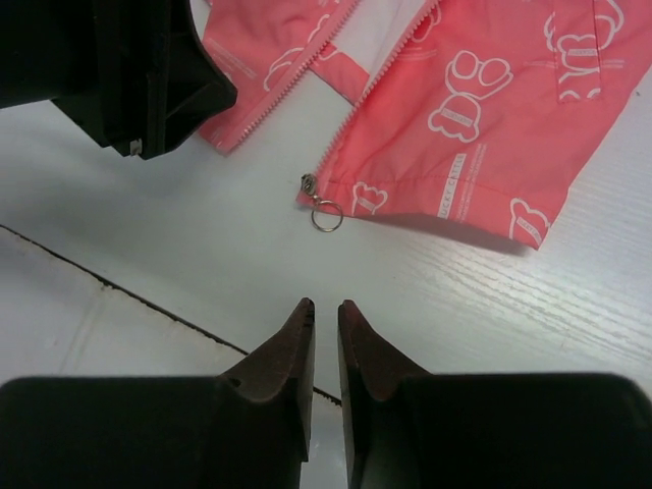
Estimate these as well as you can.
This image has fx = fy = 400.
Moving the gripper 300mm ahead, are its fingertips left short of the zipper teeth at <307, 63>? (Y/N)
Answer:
N.
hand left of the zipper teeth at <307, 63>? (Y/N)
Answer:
N.
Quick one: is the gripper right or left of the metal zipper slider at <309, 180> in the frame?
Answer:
Right.
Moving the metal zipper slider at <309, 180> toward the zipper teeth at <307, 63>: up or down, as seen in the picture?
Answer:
Up.
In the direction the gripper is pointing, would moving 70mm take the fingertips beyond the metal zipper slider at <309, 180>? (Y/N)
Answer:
N.
